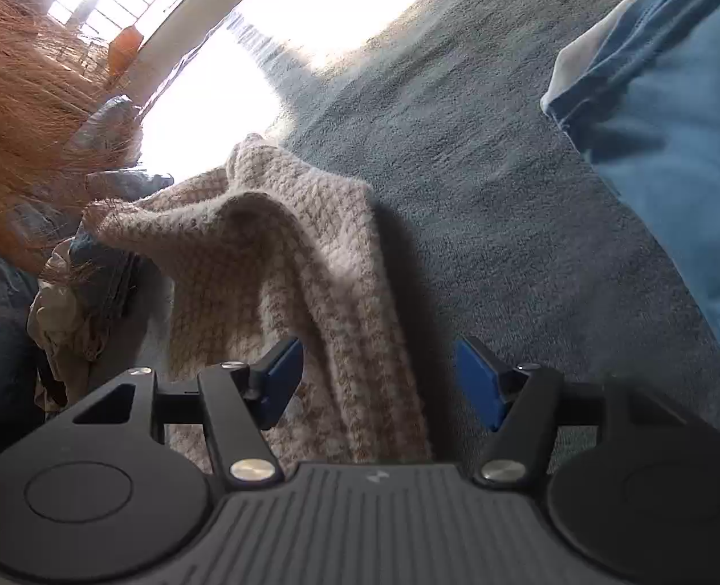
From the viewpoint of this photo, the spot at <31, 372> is 78.0cm away.
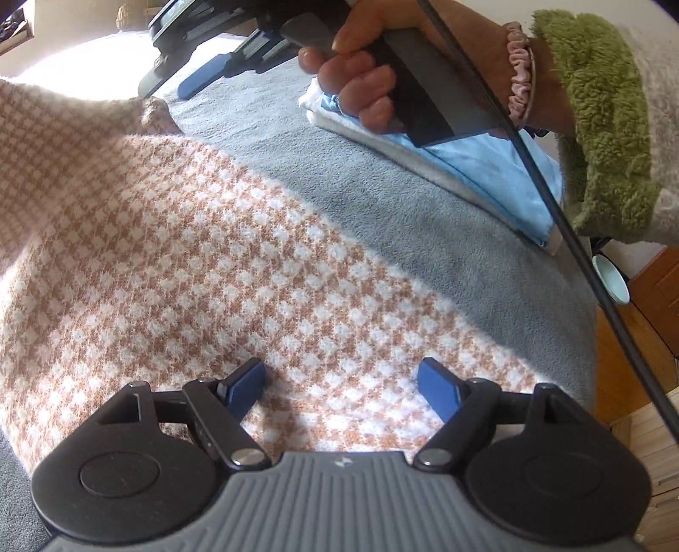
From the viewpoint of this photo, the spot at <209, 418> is 7.4cm away.
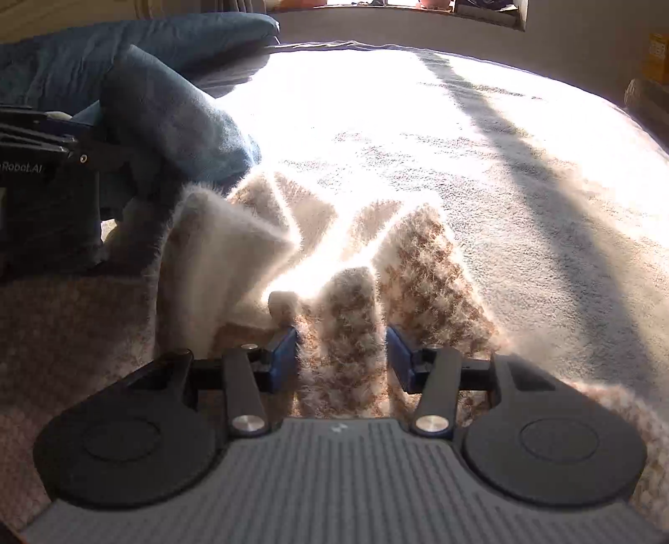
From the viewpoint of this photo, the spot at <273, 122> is 37.8cm away.
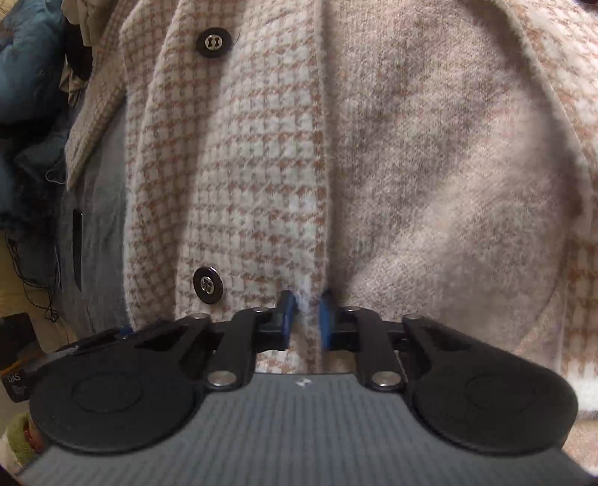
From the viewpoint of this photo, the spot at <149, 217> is 16.1cm away.
